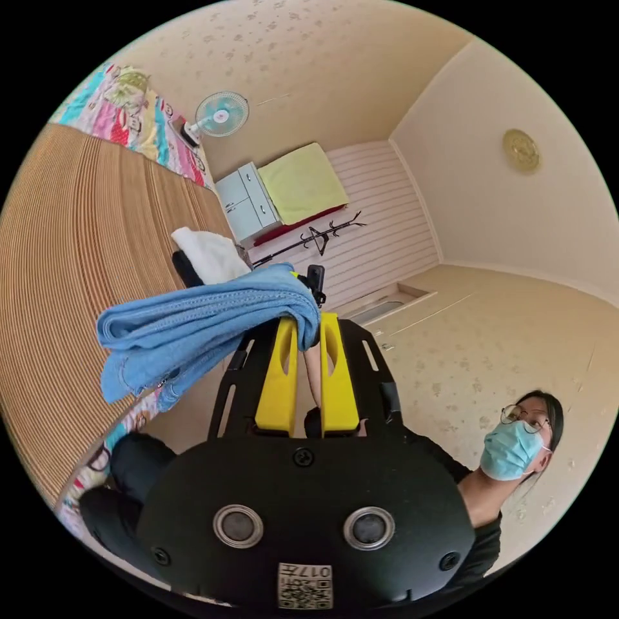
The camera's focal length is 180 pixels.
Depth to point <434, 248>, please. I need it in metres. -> Around 2.576 metres.
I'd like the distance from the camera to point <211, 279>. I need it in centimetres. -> About 56.9 centimetres from the camera.
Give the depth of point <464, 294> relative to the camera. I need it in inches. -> Approximately 56.0 inches.
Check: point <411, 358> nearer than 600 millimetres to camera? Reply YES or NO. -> NO
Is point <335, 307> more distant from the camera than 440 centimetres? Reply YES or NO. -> NO
